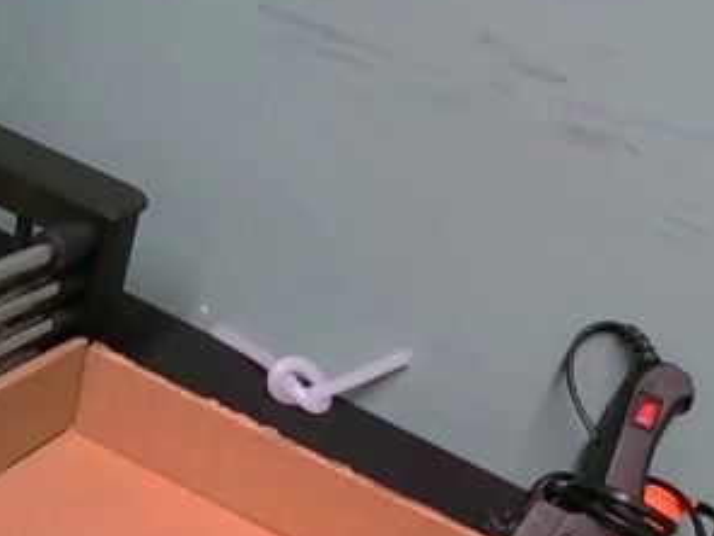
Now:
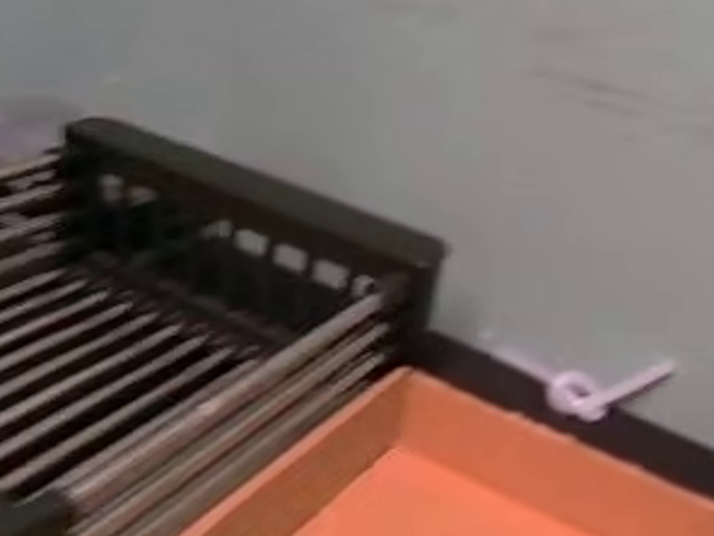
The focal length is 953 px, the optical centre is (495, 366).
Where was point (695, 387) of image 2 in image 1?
[428, 383]
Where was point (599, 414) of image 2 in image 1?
[324, 406]
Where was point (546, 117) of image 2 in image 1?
[280, 67]
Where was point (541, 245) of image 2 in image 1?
[268, 213]
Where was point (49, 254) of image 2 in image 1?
out of view
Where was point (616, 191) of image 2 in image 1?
[354, 160]
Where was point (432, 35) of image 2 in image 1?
out of view
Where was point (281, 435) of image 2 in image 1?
out of view
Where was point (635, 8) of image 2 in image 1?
out of view
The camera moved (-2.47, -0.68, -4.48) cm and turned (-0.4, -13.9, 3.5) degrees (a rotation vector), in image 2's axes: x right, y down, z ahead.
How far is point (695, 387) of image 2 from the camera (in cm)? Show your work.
Same point in image 1: (428, 383)
Lens distortion: small
Corrected for the turn = (428, 383) rotated by (0.4, 13.9, -3.5) degrees = (662, 373)
Disparity in x = 662 − 695 = -33 px
Pixels from centre = 662 − 495 = 167 px
Depth = (focal length × move right − pixels from centre × move ahead) / disparity = (953 × (-2.47) − 167 × (-4.48)) / (-33) = (-2353.91 − (-748.16)) / (-33) = -1605.75 / (-33) = 48.7 cm
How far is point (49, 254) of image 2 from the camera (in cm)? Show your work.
Same point in image 1: out of view, so can't triangulate
Depth by eye ≈ 48.3 cm
